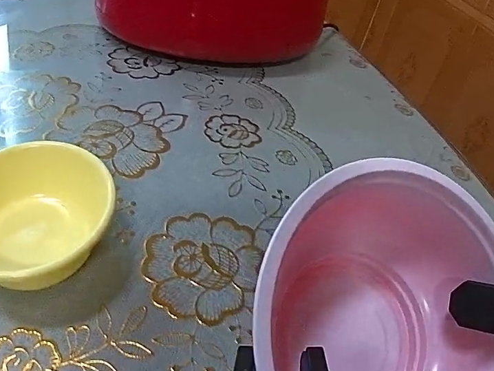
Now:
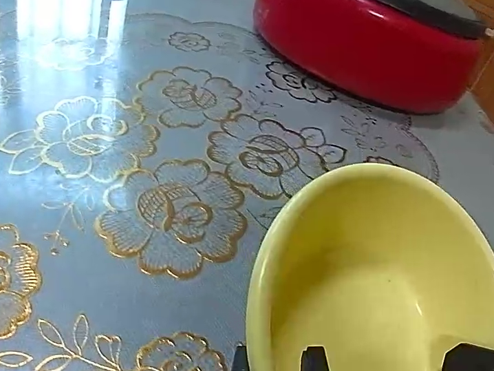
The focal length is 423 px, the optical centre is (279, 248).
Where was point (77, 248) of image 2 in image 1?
out of view
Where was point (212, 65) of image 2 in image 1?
[55, 67]
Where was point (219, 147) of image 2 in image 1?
hidden
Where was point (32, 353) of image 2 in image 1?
out of view
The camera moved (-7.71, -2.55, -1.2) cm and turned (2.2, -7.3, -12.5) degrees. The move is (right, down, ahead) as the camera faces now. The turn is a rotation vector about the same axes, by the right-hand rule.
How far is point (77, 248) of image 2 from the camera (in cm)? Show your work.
Same point in image 1: out of view, so can't triangulate
Estimated depth ≈ 25.4 cm
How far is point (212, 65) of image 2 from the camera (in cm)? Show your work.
Same point in image 1: (55, 67)
Lens distortion: too large to triangulate
Estimated depth ≈ 44.2 cm
